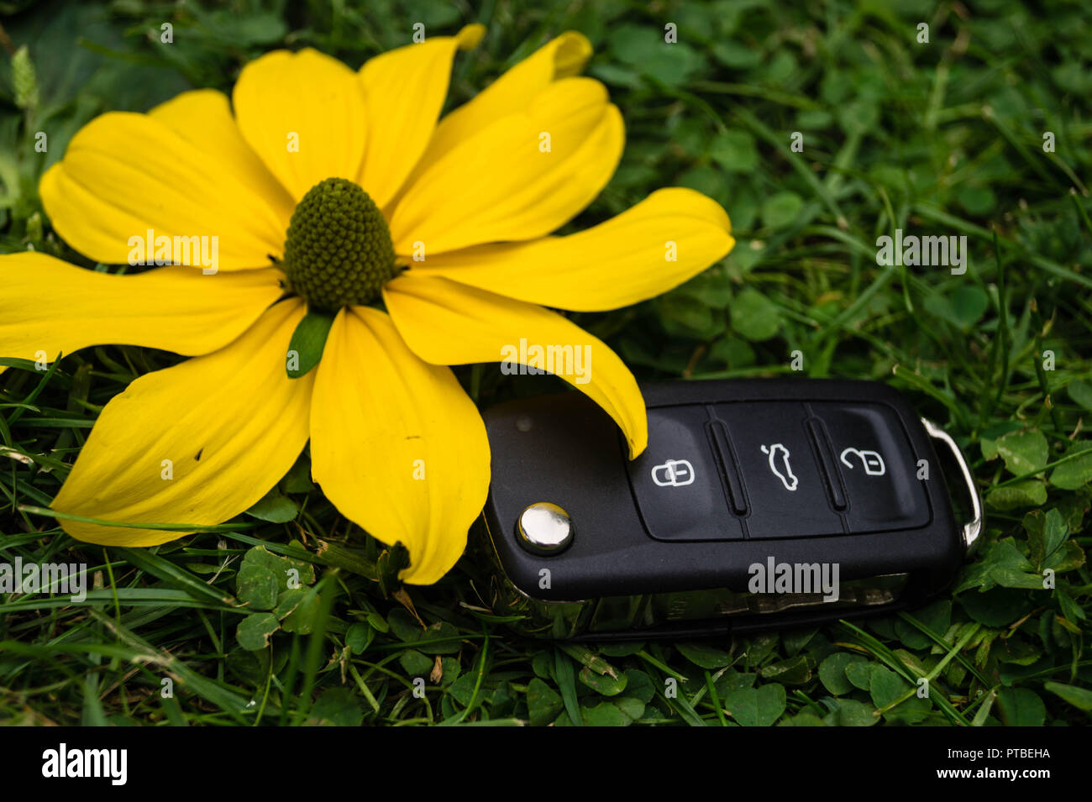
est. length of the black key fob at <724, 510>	7.6 cm
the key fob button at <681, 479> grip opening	1.4 cm
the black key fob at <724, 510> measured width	3.8 cm
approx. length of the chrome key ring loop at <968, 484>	2.2 cm
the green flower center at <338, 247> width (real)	1.8 cm
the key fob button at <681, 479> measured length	2.1 cm
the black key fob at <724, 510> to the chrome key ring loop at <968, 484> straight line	4.3 cm
